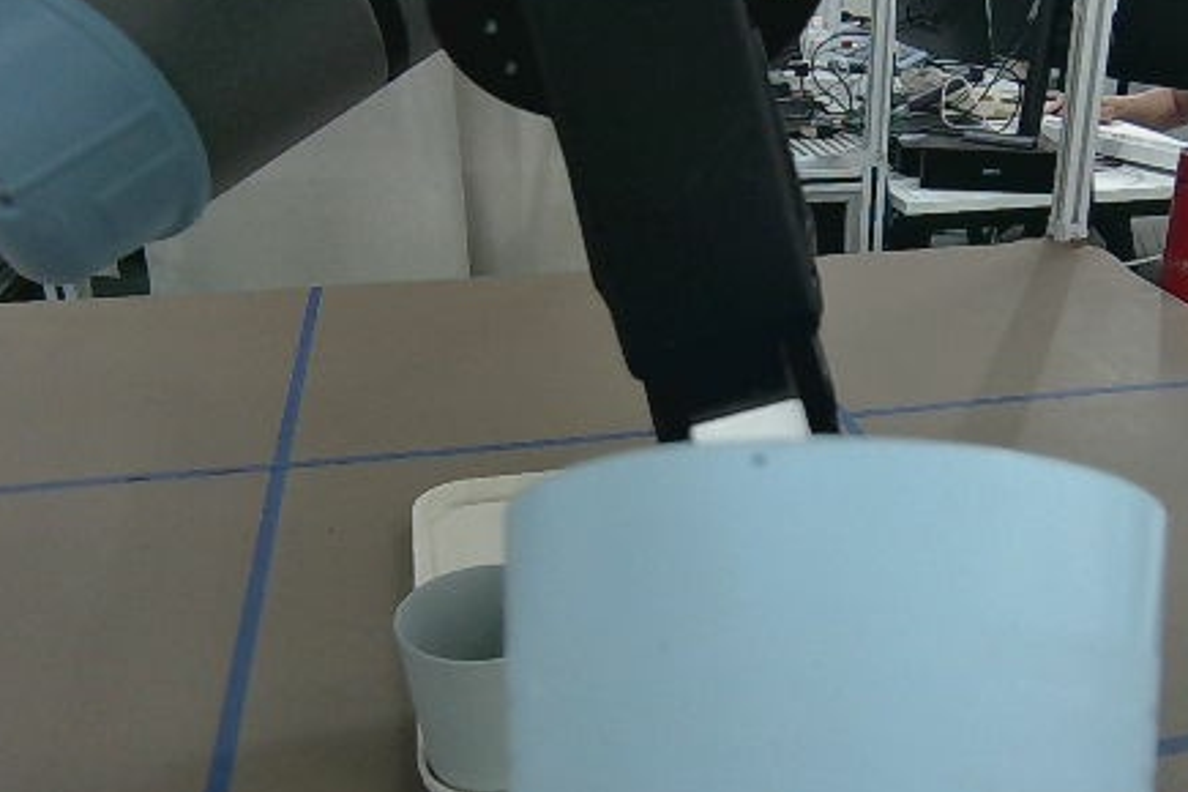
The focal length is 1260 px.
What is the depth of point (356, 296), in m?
1.20
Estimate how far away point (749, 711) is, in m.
0.12
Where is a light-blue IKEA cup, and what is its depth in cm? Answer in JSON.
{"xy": [831, 681], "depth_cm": 11.7}
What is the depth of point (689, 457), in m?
0.12
